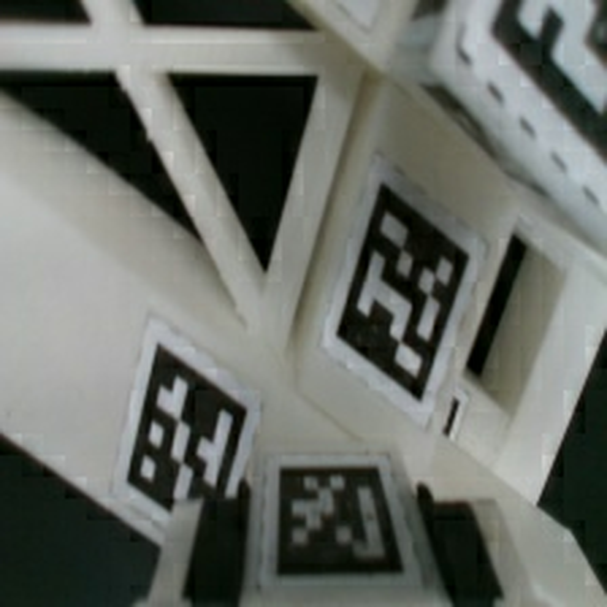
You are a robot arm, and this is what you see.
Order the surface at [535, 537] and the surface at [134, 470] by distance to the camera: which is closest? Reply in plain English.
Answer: The surface at [134, 470] is closest.
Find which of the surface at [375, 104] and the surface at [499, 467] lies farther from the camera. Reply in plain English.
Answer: The surface at [499, 467], it's more distant.
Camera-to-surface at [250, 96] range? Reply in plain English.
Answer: Somewhere near 17.7 cm.
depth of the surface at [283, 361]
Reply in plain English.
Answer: Roughly 9.6 cm from the viewpoint.
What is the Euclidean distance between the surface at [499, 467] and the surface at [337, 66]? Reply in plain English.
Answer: My estimate is 13.2 cm.
